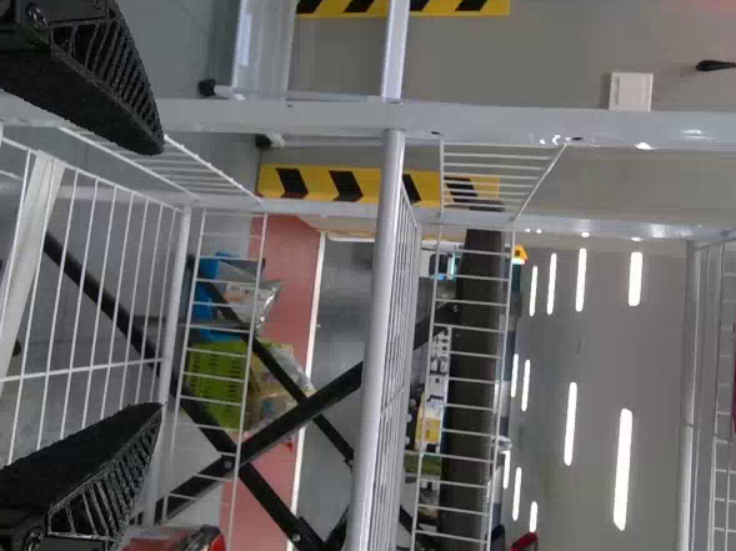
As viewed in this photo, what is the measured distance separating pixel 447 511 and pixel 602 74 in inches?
57.56

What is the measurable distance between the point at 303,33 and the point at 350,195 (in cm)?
61.3

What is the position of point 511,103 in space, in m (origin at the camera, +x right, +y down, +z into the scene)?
(0.450, -0.542, 1.545)

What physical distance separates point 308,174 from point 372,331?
1.440 m

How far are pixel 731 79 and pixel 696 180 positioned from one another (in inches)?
12.45

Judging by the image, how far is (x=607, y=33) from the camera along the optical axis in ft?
4.973

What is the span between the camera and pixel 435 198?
158.5 centimetres

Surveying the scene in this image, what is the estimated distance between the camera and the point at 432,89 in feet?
5.242

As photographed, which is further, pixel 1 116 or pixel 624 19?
pixel 624 19

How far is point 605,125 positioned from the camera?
0.260m

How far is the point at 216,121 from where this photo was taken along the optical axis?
29.4 cm

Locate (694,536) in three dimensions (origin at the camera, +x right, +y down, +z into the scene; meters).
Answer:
(0.312, 0.250, 0.469)

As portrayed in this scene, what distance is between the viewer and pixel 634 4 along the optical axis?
1.513 m

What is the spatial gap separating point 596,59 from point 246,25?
106.2cm

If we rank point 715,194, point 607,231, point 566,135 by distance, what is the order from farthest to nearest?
point 715,194 → point 607,231 → point 566,135

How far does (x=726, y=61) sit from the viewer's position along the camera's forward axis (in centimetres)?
144.6

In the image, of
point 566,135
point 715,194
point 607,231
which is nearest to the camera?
point 566,135

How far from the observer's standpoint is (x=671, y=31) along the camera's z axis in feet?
4.872

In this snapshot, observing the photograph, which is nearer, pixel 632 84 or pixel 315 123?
pixel 315 123

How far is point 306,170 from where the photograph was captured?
5.408 ft

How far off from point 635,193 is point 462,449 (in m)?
1.244

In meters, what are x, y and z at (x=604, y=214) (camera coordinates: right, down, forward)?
(0.716, -0.186, 1.496)
